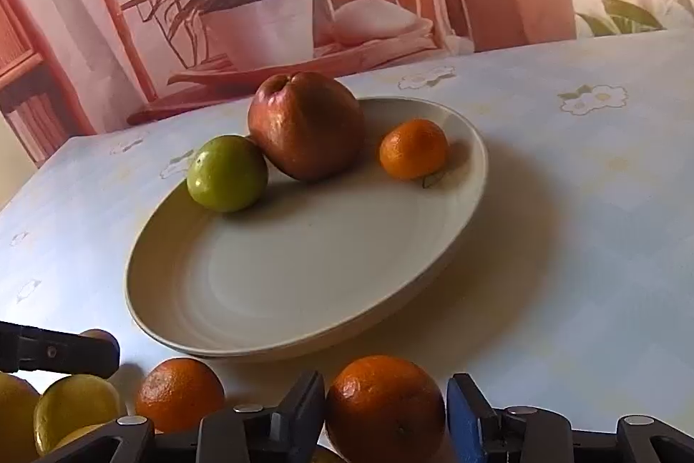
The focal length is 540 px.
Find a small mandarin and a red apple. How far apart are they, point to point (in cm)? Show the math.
Small mandarin: pixel (414, 148), depth ≈ 26.5 cm
Red apple: pixel (307, 125), depth ≈ 28.7 cm
Difference in the image plane ≈ 6.0 cm
Depth difference = 28.7 - 26.5 = 2.2 cm
Straight-line distance = sqrt(difference in the image plane^2 + depth difference^2) = sqrt(6.0^2 + 2.2^2) = 6.4 cm
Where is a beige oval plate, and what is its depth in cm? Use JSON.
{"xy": [296, 277], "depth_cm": 25.9}
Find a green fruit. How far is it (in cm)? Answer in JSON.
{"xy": [228, 172], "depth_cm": 29.5}
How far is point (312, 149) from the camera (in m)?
0.293
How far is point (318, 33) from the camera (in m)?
0.537
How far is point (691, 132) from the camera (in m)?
0.260
